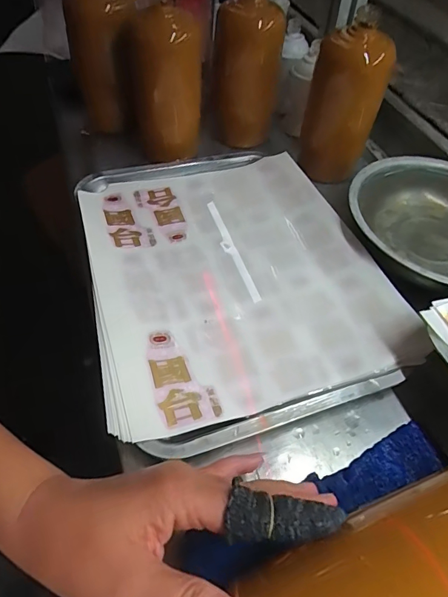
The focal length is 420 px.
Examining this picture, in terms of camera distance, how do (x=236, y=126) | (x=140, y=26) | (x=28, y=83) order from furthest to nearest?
(x=28, y=83), (x=236, y=126), (x=140, y=26)

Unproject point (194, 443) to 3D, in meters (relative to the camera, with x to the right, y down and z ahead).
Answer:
(-0.022, 0.106, 0.312)

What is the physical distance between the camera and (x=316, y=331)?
1.284 feet

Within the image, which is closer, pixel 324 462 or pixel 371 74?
pixel 324 462

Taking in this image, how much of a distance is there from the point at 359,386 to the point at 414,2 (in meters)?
1.143

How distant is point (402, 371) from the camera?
36.2 centimetres

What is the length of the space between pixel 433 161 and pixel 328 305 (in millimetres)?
247

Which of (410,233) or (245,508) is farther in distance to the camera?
(410,233)

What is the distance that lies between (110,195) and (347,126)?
29.5cm

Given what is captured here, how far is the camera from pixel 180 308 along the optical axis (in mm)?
396

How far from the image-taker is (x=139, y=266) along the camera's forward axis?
1.394 feet

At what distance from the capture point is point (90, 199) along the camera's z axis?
471 mm

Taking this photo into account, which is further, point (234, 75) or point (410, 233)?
point (234, 75)

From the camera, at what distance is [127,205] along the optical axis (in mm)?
481

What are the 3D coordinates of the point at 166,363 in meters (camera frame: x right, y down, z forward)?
(-0.048, 0.055, 0.356)

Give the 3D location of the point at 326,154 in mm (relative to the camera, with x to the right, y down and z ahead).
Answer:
(133, -187, 539)

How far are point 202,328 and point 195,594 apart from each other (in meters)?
0.222

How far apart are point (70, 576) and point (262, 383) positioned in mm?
201

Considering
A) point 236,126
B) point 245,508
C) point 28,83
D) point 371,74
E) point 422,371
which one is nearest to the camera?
point 245,508

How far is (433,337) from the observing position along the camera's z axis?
1.076 feet

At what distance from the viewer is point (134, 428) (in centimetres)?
30.7

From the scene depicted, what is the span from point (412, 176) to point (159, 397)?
1.274ft

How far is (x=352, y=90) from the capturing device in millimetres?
467
